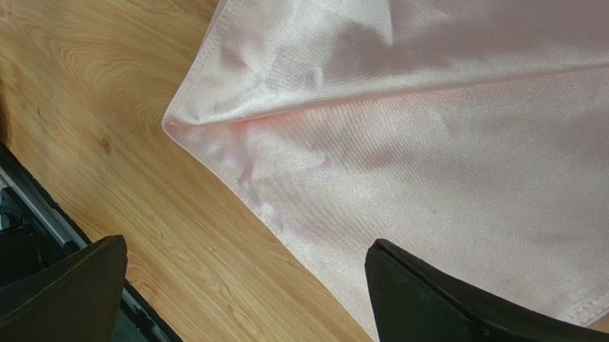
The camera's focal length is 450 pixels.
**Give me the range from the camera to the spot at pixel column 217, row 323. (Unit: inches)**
Its depth is about 13.4 inches.

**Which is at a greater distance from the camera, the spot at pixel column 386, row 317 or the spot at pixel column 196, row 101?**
The spot at pixel column 196, row 101 is deeper.

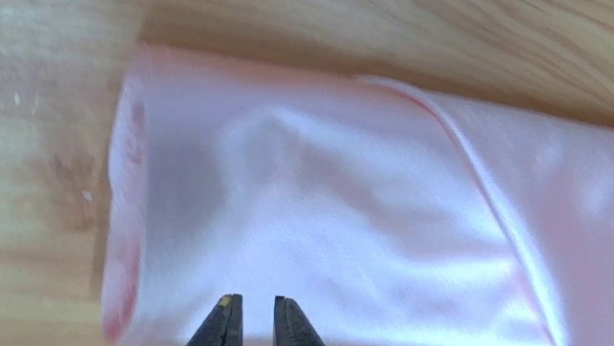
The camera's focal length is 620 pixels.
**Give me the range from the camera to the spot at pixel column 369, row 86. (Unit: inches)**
Its depth is about 6.6 inches.

